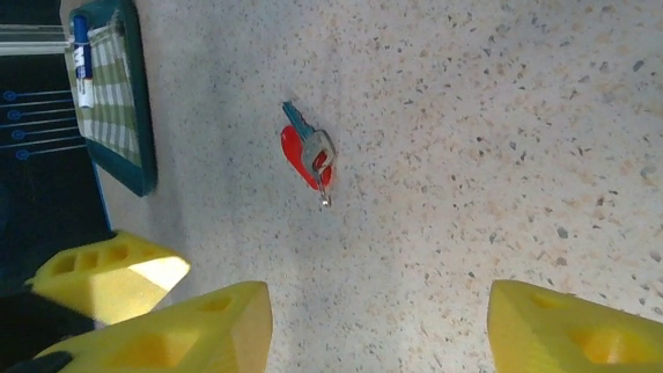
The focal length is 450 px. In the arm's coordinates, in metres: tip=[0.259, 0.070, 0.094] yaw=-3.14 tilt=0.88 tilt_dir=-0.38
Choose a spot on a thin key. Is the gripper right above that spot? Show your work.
Thin key: at (296, 121)
Going straight down, the gripper lands at: (570, 208)
Gap right in the picture ≈ -0.160 m
Gap up in the picture ≈ 0.014 m
Picture right, in the arm's axes = (cos(yaw), sin(yaw)) = (cos(-3.14), sin(-3.14)) = (-1.000, -0.002)
Picture up, in the arm's axes = (-sin(yaw), cos(yaw)) = (0.002, -1.000)
Move = gap right × picture right + gap up × picture up = -0.160 × (-1.000, -0.002) + 0.014 × (0.002, -1.000) = (0.160, -0.014) m
Target = tip + move = (0.259, 0.070) + (0.160, -0.014) = (0.419, 0.056) m
Length of the move = √(0.160² + (-0.014)²) = 0.161 m
Lined up (within 0.02 m)? 0.161 ≥ 0.02, so no
